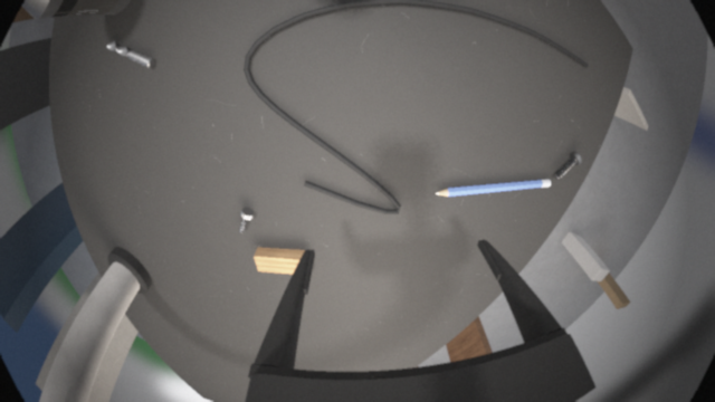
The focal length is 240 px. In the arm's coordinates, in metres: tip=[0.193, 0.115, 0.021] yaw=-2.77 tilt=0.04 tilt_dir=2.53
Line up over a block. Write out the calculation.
Block: at (277, 259)
Going straight down, the gripper lands at: (382, 178)
Offset right in the image: about -0.103 m
Offset up in the image: about -0.074 m
Image right, in the arm's axes = (cos(yaw), sin(yaw)) = (cos(-2.77), sin(-2.77)) = (-0.932, -0.363)
Image up, in the arm's axes = (-sin(yaw), cos(yaw)) = (0.363, -0.932)
Move = offset right * image right + offset up * image up = -0.103 * (-0.932, -0.363) + (-0.074) * (0.363, -0.932) = (0.069, 0.106) m
Goal = tip + move = (0.193, 0.115) + (0.069, 0.106) = (0.262, 0.221) m
Length of the move = sqrt(0.069^2 + 0.106^2) = 0.126 m
Already lined up (within 0.02 m)? 0.126 >= 0.02, so no
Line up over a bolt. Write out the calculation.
Bolt: at (246, 214)
Going straight down, the gripper lands at: (382, 178)
Offset right in the image: about -0.120 m
Offset up in the image: about -0.022 m
Image right, in the arm's axes = (cos(yaw), sin(yaw)) = (cos(-2.77), sin(-2.77)) = (-0.932, -0.363)
Image up, in the arm's axes = (-sin(yaw), cos(yaw)) = (0.363, -0.932)
Move = offset right * image right + offset up * image up = -0.120 * (-0.932, -0.363) + (-0.022) * (0.363, -0.932) = (0.104, 0.064) m
Goal = tip + move = (0.193, 0.115) + (0.104, 0.064) = (0.297, 0.179) m
Length of the move = sqrt(0.104^2 + 0.064^2) = 0.122 m
Already lined up (within 0.02 m)? 0.122 >= 0.02, so no
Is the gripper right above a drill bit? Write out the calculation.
Drill bit: at (132, 55)
Going straight down, the gripper lands at: (382, 178)
Offset right in the image: about -0.209 m
Offset up in the image: about 0.144 m
Image right, in the arm's axes = (cos(yaw), sin(yaw)) = (cos(-2.77), sin(-2.77)) = (-0.932, -0.363)
Image up, in the arm's axes = (-sin(yaw), cos(yaw)) = (0.363, -0.932)
Move = offset right * image right + offset up * image up = -0.209 * (-0.932, -0.363) + 0.144 * (0.363, -0.932) = (0.247, -0.058) m
Goal = tip + move = (0.193, 0.115) + (0.247, -0.058) = (0.440, 0.057) m
Length of the move = sqrt(0.247^2 + (-0.058)^2) = 0.254 m
Lined up (within 0.02 m)? 0.254 >= 0.02, so no
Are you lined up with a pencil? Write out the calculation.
Pencil: at (494, 188)
Going straight down, the gripper lands at: (382, 178)
Offset right in the image: about 0.104 m
Offset up in the image: about -0.009 m
Image right, in the arm's axes = (cos(yaw), sin(yaw)) = (cos(-2.77), sin(-2.77)) = (-0.932, -0.363)
Image up, in the arm's axes = (-sin(yaw), cos(yaw)) = (0.363, -0.932)
Move = offset right * image right + offset up * image up = 0.104 * (-0.932, -0.363) + (-0.009) * (0.363, -0.932) = (-0.100, -0.029) m
Goal = tip + move = (0.193, 0.115) + (-0.100, -0.029) = (0.093, 0.086) m
Length of the move = sqrt((-0.100)^2 + (-0.029)^2) = 0.104 m
Lined up (within 0.02 m)? 0.104 >= 0.02, so no
